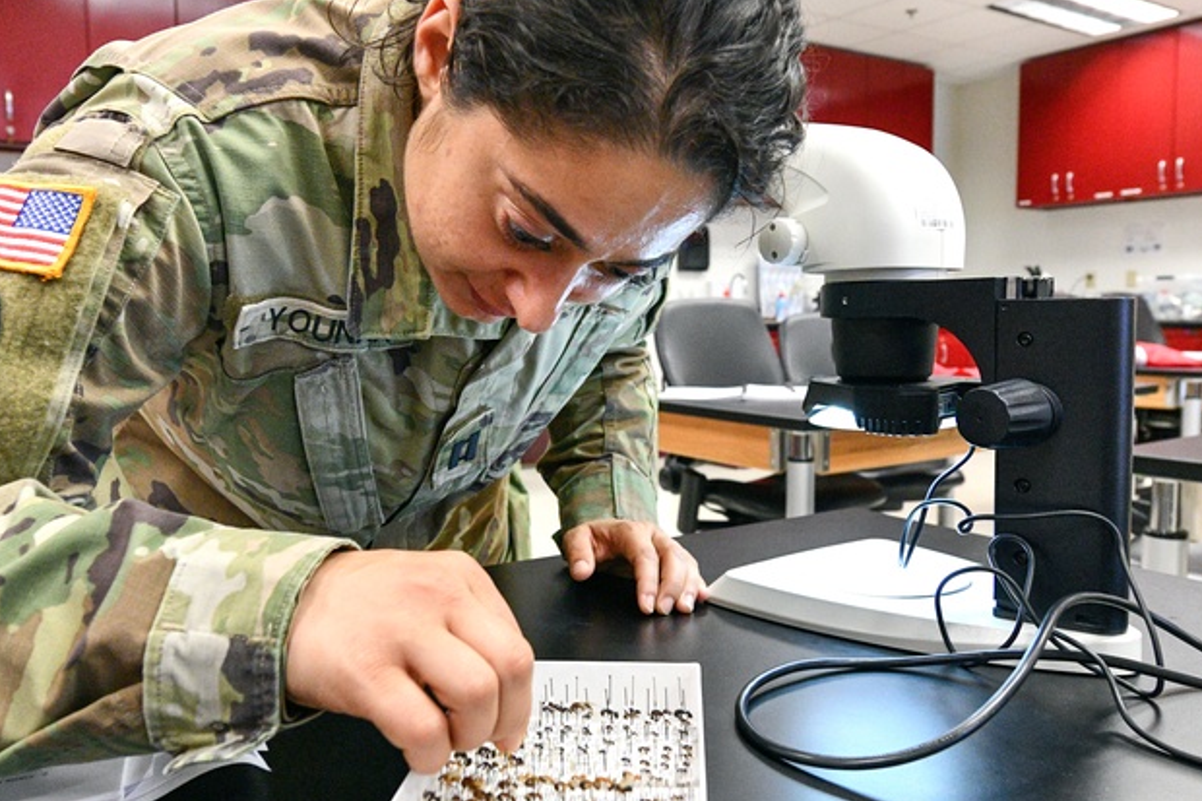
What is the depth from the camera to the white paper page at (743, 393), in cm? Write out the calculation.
Edge pixels: (662, 391), (806, 392)
Physical span across the view ≈ 36.4 cm
Apparent span = √((806 − 662)² + (392 − 391)²) = 144 px
Focal length ≈ 1080 px
Distance from the camera = focal length × physical span / apparent span = 1080 × 36.4 / 144 = 273.0 cm
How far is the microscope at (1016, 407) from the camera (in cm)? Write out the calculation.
Edge pixels: (900, 136), (900, 644)
Physical span across the view ≈ 35.0 cm
Apparent span = 644 − 136 = 508 px
Distance from the camera = focal length × physical span / apparent span = 1080 × 35.0 / 508 = 74.4 cm
